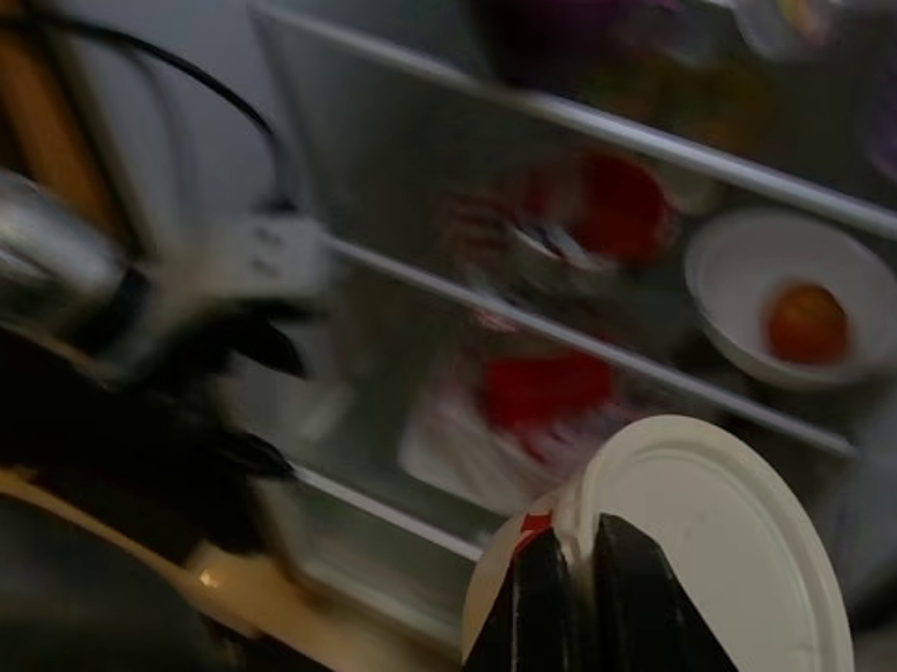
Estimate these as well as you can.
Q: Tell me the width of the tomato at pixel x=806, y=327 in the real world. Report lengths in inches.
A: 2.2 inches wide.
Q: What's the 3D distance the white round-lidded container at pixel x=741, y=544 to the white bowl at pixel x=847, y=271 in inches?
A: The distance is about 18.2 inches.
Q: Compare the depth of the tomato at pixel x=806, y=327 and the white round-lidded container at pixel x=741, y=544. Which is farther?
A: That's the tomato.
